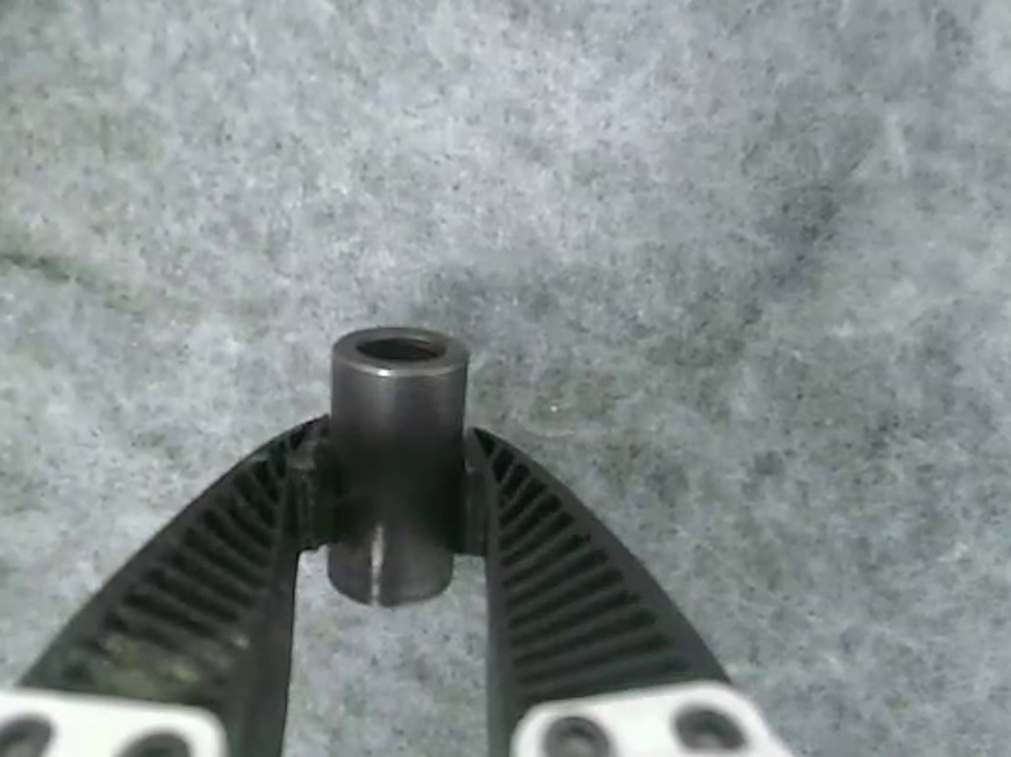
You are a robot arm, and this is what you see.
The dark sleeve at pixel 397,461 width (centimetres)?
2 centimetres
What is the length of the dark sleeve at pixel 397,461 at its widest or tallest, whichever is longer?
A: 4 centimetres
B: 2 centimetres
A
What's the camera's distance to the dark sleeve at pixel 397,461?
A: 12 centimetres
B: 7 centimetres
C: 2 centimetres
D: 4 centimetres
A
